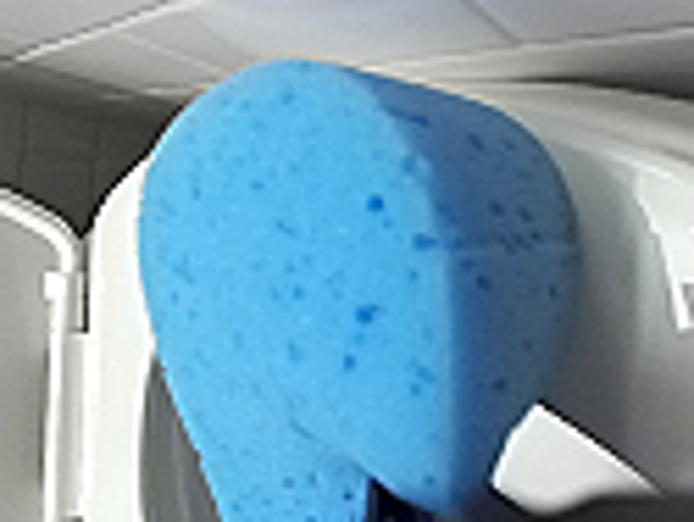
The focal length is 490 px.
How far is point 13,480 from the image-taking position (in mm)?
329

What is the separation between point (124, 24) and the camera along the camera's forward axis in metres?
0.218

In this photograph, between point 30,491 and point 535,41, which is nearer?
point 535,41

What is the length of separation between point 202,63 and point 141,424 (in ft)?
0.730

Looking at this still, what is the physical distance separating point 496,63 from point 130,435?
0.972 feet

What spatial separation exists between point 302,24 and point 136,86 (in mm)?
227

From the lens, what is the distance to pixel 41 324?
336 millimetres

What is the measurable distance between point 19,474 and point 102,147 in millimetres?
408

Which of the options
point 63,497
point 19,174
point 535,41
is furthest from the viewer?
point 19,174

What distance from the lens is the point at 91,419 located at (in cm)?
32.4

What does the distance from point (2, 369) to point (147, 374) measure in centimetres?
11.7

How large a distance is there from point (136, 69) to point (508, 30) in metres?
0.239

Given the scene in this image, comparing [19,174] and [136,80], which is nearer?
[136,80]

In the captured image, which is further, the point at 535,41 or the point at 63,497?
the point at 63,497

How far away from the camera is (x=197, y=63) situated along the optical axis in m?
0.264

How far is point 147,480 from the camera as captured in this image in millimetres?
309

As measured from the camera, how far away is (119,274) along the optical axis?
305 millimetres

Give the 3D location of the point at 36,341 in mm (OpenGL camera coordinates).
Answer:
(-220, -57, -335)

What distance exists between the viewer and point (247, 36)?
8.09 inches

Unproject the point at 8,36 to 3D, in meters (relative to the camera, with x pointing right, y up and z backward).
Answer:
(-0.192, 0.128, -0.269)

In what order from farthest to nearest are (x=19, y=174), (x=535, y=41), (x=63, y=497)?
(x=19, y=174), (x=63, y=497), (x=535, y=41)

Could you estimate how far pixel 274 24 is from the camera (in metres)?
0.186

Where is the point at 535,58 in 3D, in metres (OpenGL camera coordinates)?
(0.064, 0.068, -0.166)
